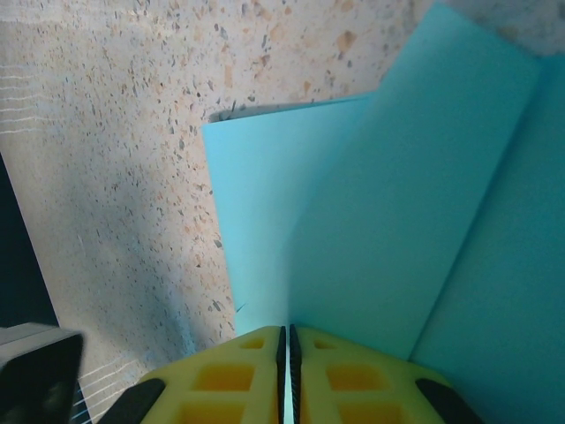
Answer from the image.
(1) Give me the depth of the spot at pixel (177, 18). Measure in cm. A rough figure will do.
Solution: 10 cm
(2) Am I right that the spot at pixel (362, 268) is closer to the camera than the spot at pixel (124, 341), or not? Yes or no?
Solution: yes
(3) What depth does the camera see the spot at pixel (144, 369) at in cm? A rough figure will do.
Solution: 23 cm
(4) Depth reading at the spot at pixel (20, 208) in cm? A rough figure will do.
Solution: 50 cm
